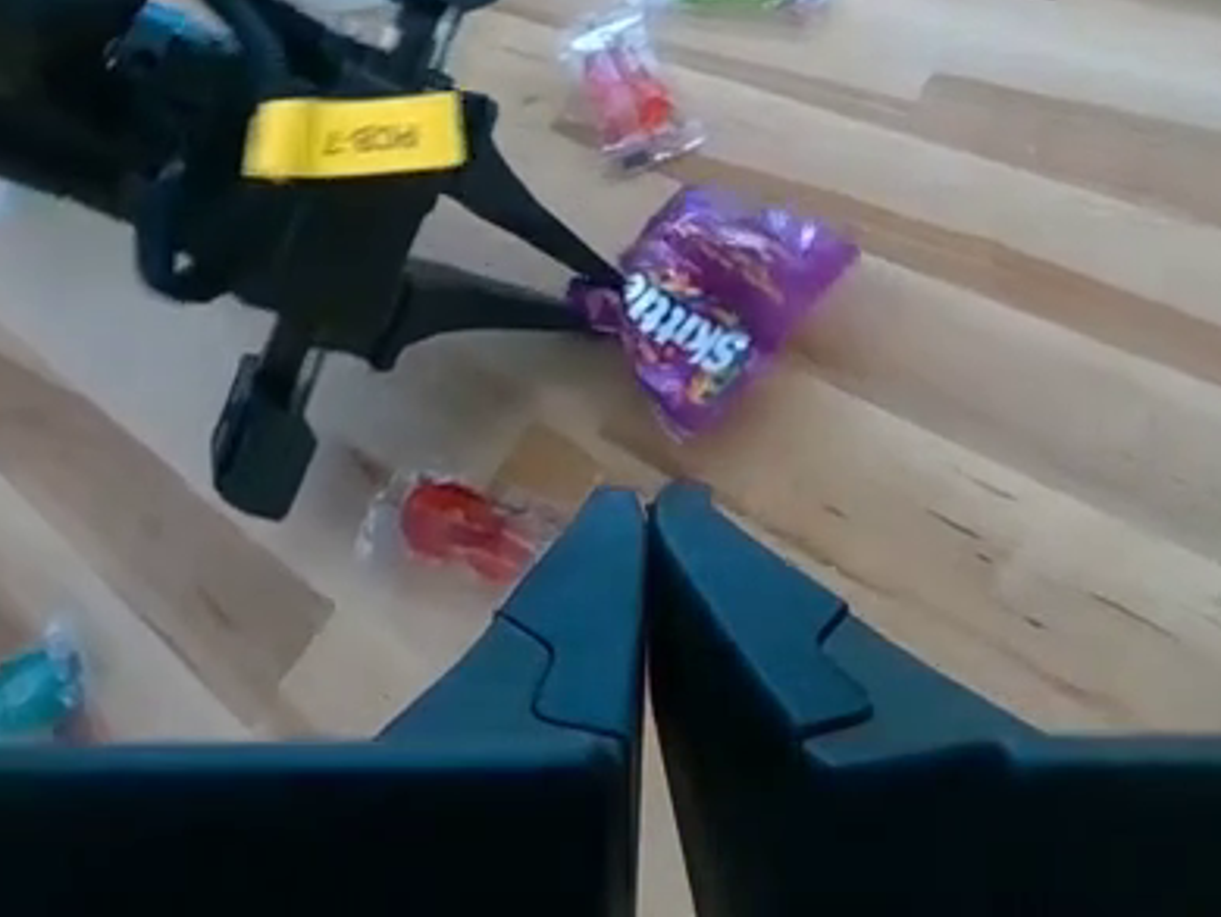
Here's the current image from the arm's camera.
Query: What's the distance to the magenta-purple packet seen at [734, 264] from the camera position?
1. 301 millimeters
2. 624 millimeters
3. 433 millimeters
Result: 1
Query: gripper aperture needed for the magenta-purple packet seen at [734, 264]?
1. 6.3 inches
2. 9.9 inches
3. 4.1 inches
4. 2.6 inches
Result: 4
